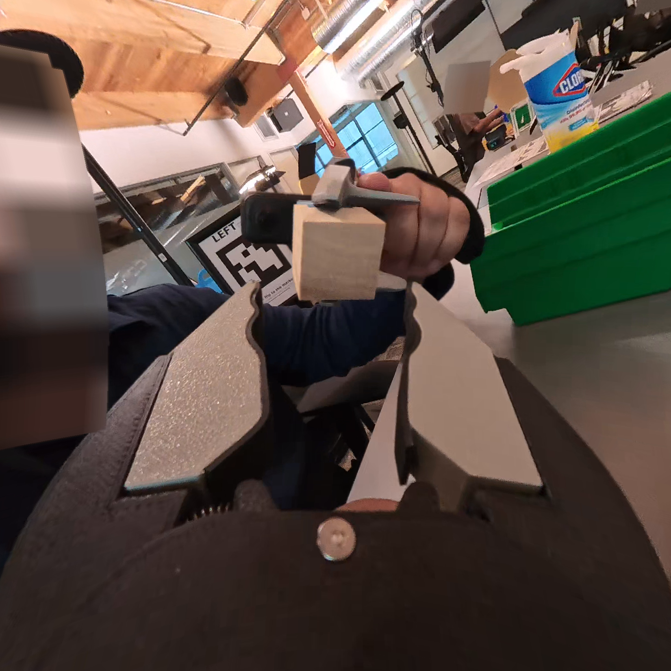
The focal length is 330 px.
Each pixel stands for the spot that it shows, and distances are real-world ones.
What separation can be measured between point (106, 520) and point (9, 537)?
0.292 meters

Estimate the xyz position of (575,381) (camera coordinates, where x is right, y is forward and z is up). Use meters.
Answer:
(0.170, 0.235, -0.031)

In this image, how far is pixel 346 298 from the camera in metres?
0.161

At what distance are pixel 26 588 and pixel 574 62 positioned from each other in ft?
2.822

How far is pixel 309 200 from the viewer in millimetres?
280

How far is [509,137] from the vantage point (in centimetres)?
186.7

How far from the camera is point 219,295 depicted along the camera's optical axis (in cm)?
46.9

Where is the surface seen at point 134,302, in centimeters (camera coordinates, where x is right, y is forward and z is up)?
(-24.3, 39.4, 4.3)

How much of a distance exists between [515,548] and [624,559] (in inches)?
0.74

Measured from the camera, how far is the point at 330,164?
0.614 feet

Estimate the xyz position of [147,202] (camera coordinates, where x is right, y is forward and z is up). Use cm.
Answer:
(-241.9, 410.3, 174.9)

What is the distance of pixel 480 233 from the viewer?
0.809 feet

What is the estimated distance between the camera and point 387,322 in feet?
1.246

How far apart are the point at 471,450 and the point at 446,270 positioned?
0.948 ft

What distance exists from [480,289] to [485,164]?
125.1 centimetres

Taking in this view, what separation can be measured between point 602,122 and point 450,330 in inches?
42.61

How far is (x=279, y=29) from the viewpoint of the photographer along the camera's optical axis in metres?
4.188

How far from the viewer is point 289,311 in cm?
45.6
